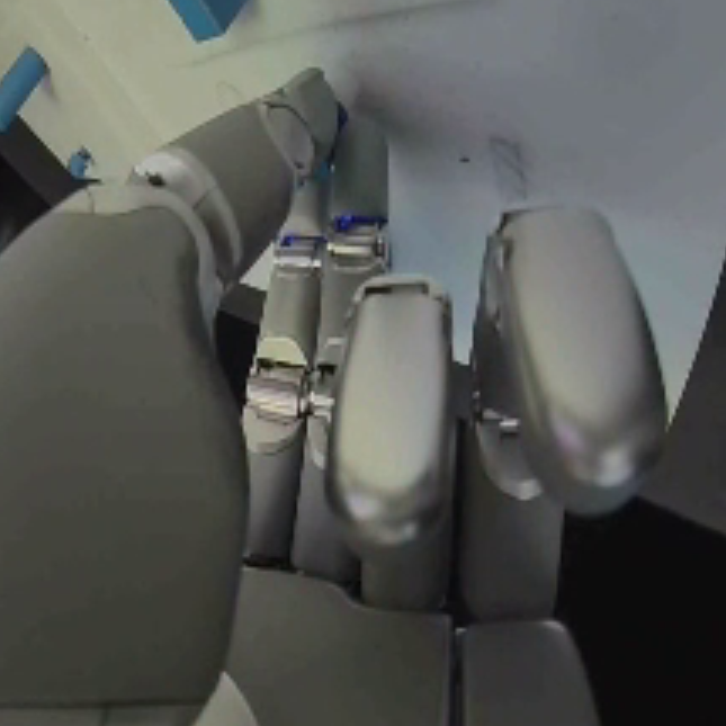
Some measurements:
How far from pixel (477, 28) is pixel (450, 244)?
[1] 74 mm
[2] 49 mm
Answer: 1
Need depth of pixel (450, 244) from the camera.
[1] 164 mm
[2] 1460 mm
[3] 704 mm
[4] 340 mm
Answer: 1
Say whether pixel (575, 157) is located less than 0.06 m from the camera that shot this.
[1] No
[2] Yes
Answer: 1
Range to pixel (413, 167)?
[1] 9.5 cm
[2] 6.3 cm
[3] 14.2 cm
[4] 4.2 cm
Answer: 3
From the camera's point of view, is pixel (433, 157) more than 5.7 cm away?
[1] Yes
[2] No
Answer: 1
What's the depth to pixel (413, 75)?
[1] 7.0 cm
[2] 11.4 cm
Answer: 2
